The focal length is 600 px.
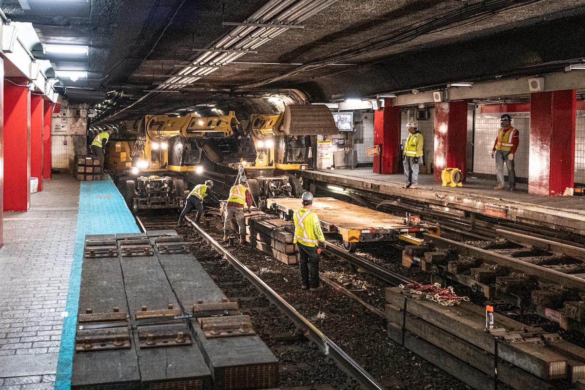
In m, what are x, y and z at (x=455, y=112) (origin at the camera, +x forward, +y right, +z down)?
(16.36, 4.45, -2.25)

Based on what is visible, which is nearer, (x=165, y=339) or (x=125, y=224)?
(x=165, y=339)

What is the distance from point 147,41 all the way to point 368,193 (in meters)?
8.05

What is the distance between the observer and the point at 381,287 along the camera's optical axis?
938 centimetres

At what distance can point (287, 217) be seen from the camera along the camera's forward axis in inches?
535

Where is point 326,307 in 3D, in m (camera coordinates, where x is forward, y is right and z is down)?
(8.27, 0.47, 1.56)

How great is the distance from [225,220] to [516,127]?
950 centimetres

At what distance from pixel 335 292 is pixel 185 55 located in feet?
25.9

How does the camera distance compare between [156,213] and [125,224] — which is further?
[156,213]

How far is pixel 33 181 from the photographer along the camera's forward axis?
57.2 ft

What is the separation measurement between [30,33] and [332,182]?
1076 cm

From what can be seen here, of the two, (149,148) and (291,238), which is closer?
(291,238)

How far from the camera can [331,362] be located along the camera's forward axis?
6223mm

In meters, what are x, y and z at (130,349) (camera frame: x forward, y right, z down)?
(3.64, -0.98, 0.94)

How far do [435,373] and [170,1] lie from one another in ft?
20.3

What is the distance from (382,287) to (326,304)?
4.33 feet

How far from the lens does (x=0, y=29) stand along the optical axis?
28.3 feet

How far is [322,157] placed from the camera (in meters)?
22.6

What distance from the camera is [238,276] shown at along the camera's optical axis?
10195 millimetres

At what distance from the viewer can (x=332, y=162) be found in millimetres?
22781

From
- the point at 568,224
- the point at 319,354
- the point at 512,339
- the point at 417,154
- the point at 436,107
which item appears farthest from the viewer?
the point at 436,107

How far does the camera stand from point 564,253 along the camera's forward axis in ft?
29.0

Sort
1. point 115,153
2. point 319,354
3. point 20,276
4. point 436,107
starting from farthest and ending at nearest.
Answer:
point 115,153, point 436,107, point 20,276, point 319,354
